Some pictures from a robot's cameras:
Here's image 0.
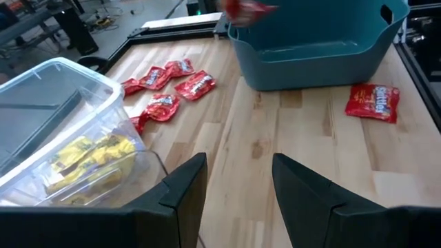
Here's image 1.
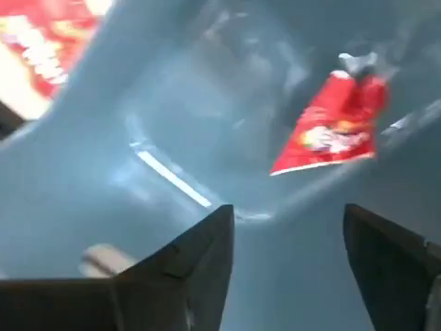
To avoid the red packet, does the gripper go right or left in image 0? Left
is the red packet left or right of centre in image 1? Right
